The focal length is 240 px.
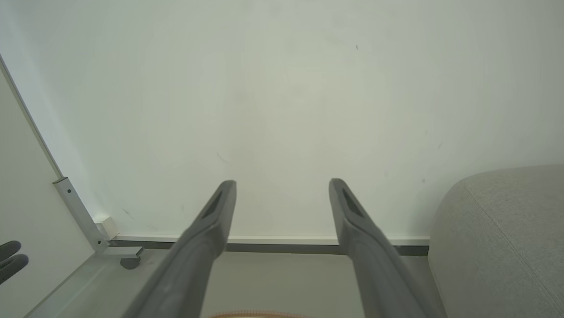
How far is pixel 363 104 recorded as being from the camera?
542 mm

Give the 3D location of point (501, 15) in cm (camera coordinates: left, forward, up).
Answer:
(-42.0, 41.7, 27.6)

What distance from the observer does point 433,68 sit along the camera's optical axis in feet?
1.578

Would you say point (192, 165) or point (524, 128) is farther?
point (192, 165)

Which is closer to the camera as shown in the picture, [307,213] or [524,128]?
[524,128]

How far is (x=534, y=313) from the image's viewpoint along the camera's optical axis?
225 millimetres

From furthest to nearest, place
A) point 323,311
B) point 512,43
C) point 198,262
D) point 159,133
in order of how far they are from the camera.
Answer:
point 159,133
point 323,311
point 512,43
point 198,262

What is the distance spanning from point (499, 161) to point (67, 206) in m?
1.208

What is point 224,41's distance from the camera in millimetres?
556

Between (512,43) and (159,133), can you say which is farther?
(159,133)

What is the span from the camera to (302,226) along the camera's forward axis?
2.388 feet

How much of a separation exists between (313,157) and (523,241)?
42.8cm

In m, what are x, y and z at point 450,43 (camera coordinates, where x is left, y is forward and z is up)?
(-0.341, 0.456, 0.234)

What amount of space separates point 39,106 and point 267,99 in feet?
2.284

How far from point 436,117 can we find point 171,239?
92.2 cm

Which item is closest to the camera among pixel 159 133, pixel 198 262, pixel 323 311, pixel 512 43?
pixel 198 262

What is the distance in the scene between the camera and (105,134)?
73.4cm

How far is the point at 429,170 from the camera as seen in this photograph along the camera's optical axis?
1.865 ft

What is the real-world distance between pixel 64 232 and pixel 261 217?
0.616 m

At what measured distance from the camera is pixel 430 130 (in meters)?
0.530

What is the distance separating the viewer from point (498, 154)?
0.515 m

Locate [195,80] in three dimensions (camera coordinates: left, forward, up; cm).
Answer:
(22.0, 61.0, 20.0)

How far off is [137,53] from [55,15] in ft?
0.836
